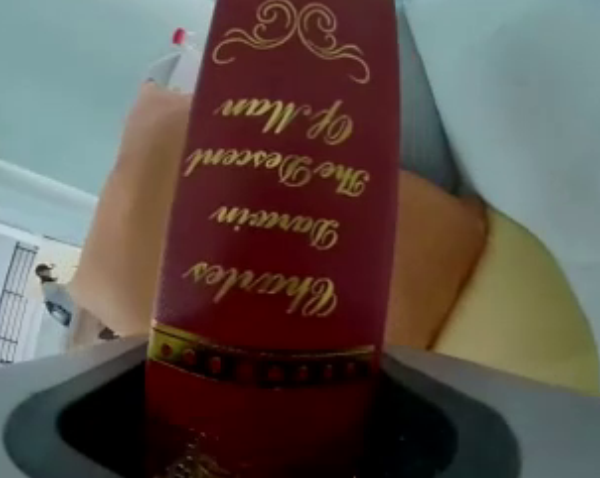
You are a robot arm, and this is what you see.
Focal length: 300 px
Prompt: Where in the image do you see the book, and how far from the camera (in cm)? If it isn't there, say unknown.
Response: x=283, y=252, 7.2 centimeters

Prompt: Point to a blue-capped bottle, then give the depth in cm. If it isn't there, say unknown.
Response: unknown

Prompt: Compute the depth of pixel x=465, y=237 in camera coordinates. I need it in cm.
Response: 31.1

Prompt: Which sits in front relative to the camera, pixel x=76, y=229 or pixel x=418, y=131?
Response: pixel x=418, y=131

